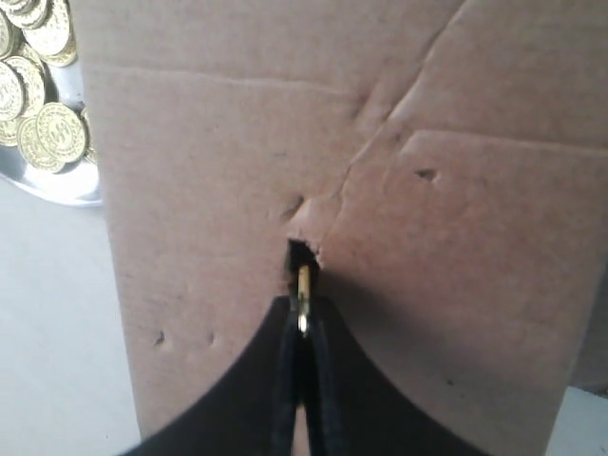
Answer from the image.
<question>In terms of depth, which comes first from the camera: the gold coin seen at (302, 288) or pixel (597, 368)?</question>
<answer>gold coin seen at (302, 288)</answer>
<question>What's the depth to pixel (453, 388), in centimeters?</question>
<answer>12.4</answer>
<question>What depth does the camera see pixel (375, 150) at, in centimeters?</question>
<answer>10.8</answer>
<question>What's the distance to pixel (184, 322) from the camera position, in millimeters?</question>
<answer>151</answer>
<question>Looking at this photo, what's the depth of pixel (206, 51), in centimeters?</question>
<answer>11.3</answer>
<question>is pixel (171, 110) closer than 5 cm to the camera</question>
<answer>No</answer>
